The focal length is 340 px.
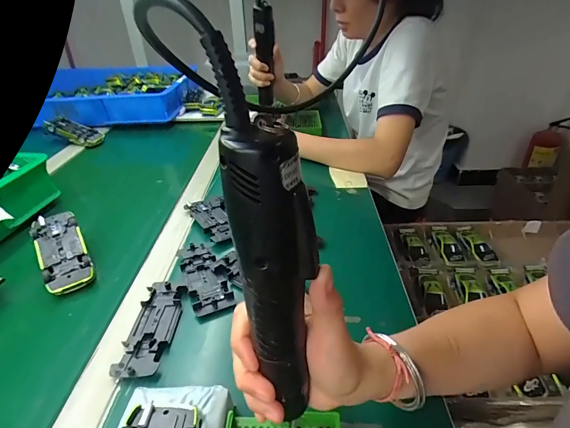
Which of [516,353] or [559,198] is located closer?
[516,353]

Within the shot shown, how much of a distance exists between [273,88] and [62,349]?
638 mm

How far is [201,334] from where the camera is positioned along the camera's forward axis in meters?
0.370

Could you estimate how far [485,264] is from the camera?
732 mm

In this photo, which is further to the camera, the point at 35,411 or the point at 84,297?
the point at 84,297

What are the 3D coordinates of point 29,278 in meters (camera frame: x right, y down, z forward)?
(-0.317, 0.080, 0.426)

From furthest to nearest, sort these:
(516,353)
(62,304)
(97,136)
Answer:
(97,136) → (62,304) → (516,353)

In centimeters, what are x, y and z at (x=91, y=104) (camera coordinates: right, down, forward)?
(-51.3, -29.1, 91.1)

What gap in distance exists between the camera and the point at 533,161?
152.0 centimetres

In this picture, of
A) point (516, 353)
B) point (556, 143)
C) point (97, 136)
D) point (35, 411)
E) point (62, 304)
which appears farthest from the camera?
point (556, 143)

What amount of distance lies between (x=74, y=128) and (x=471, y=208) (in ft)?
5.209

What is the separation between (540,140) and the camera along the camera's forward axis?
5.017 ft

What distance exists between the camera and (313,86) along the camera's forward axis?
3.119ft

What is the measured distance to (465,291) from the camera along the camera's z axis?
67.9 cm

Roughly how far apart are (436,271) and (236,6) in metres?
0.988

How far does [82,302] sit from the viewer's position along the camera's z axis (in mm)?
421

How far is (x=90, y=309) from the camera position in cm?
41.0

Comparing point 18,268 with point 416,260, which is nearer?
point 18,268

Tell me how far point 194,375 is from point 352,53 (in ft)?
3.028

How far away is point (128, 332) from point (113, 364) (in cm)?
3.9

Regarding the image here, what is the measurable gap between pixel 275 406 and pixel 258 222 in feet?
0.437

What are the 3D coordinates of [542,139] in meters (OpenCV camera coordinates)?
(1.179, -0.341, 1.533)

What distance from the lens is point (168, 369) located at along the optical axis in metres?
0.350
